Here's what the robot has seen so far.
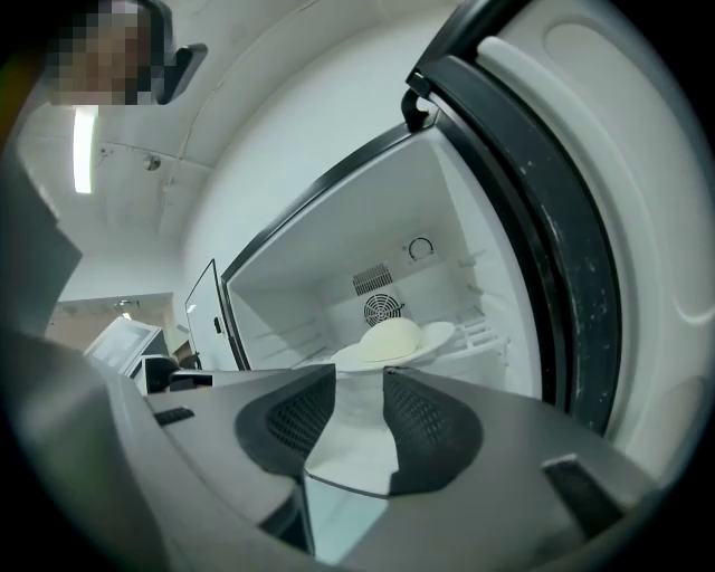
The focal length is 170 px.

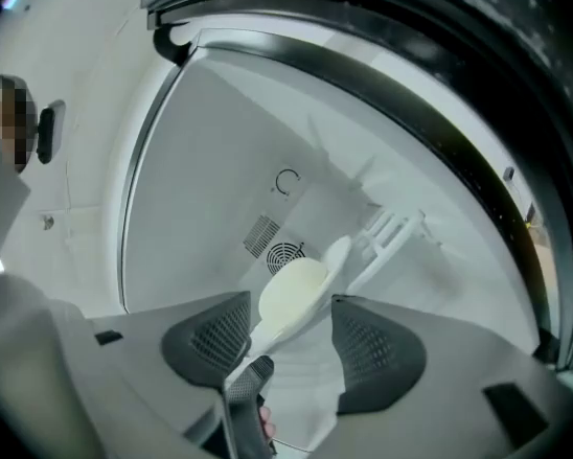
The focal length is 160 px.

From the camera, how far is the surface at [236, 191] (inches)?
9.6
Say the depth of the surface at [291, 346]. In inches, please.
12.7
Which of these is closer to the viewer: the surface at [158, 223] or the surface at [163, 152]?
surface at [163, 152]
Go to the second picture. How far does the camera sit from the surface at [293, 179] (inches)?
10.2
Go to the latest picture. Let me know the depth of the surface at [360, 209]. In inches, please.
9.3
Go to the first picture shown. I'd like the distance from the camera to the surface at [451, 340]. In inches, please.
6.8
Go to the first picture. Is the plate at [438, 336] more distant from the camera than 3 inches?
yes
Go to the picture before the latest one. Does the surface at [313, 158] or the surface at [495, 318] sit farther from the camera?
surface at [313, 158]
